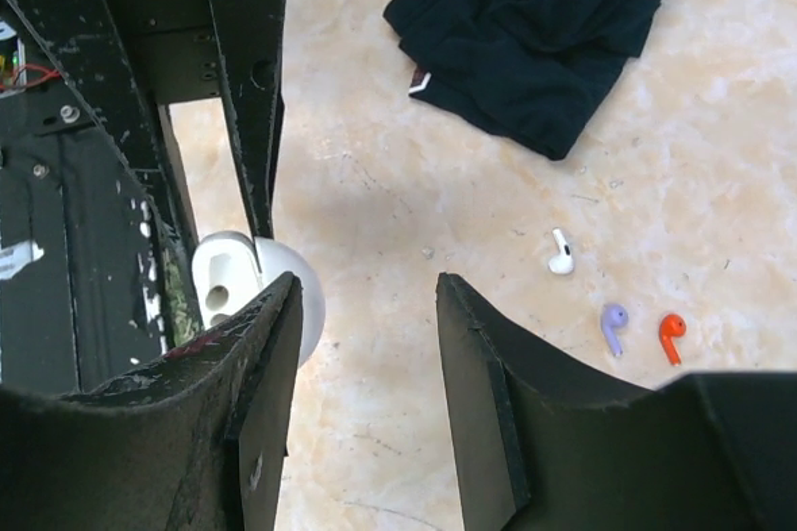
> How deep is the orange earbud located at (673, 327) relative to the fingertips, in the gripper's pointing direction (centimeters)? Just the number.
8.1
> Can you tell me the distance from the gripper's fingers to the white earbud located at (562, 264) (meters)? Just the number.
0.247
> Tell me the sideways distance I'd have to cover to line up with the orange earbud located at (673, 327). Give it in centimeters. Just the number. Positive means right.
19.1
